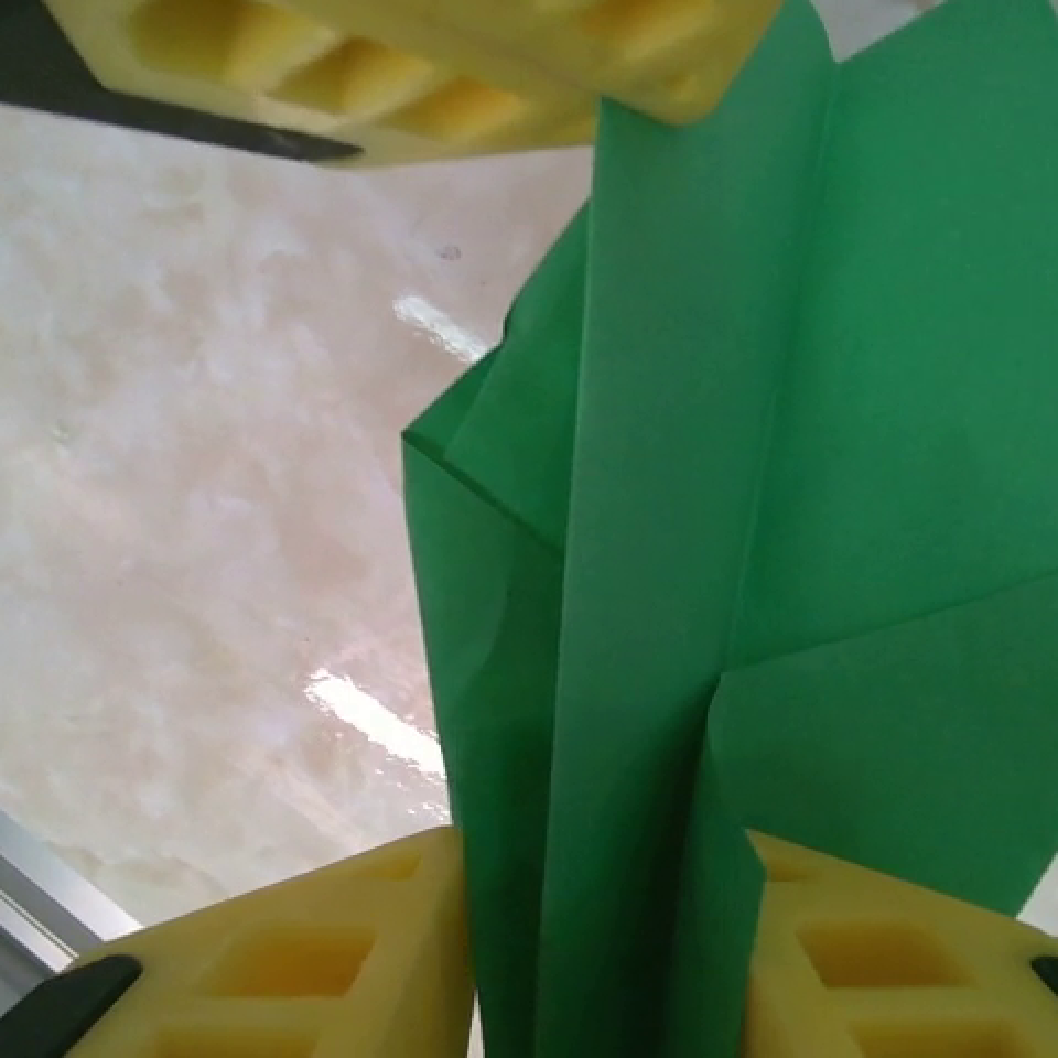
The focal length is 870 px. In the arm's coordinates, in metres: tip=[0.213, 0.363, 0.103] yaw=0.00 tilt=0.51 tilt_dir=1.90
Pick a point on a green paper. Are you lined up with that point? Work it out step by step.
Green paper: at (834, 505)
Spot straight below the gripper: (588, 865)
Offset right in the picture ≈ 0.027 m
Offset up in the picture ≈ 0.039 m
Picture right, in the arm's axes = (cos(yaw), sin(yaw)) = (cos(0.00), sin(0.00)) = (1.000, 0.000)
Picture up, in the arm's axes = (-sin(yaw), cos(yaw)) = (0.000, 1.000)
Move = offset right × picture right + offset up × picture up = 0.027 × (1.000, 0.000) + 0.039 × (0.000, 1.000) = (0.027, 0.039) m
Target = tip + move = (0.213, 0.363) + (0.027, 0.039) = (0.240, 0.402) m
Length of the move = √(0.027² + 0.039²) = 0.047 m
Lined up (within 0.02 m)? 0.047 ≥ 0.02, so no
